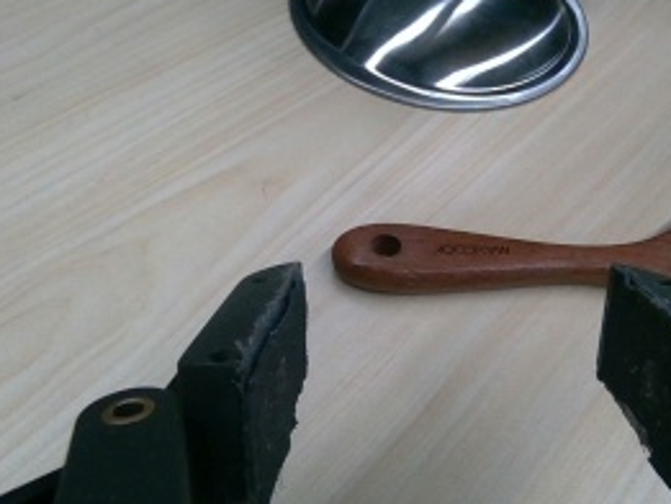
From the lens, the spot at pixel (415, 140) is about 23.0 centimeters away.
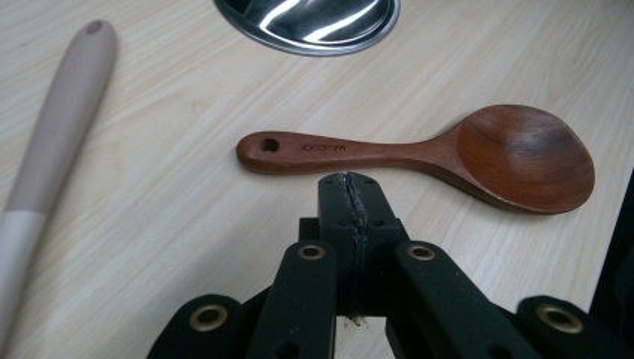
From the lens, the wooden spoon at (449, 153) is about 19.0 centimeters away.
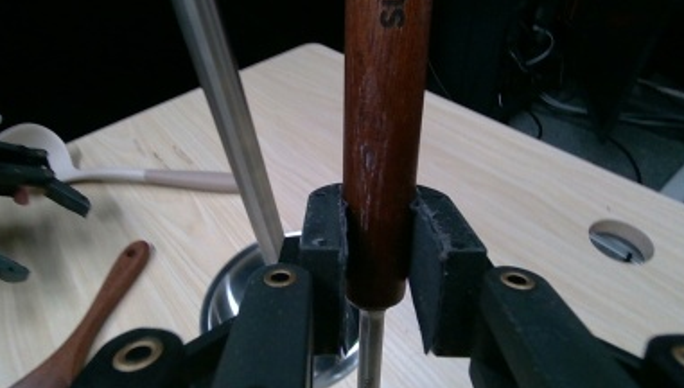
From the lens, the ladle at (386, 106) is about 8.0 centimeters away.
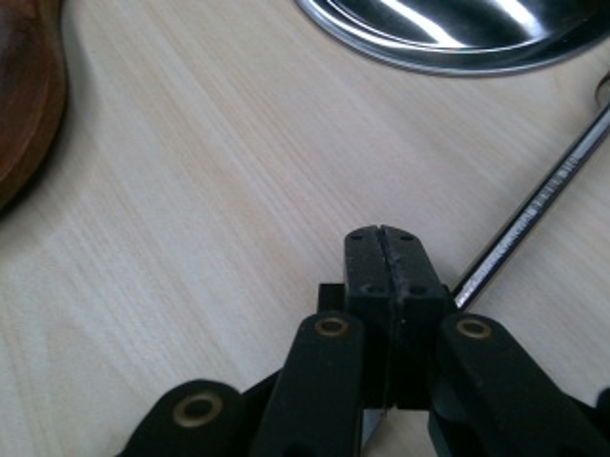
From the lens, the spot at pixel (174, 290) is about 12.5 centimeters away.
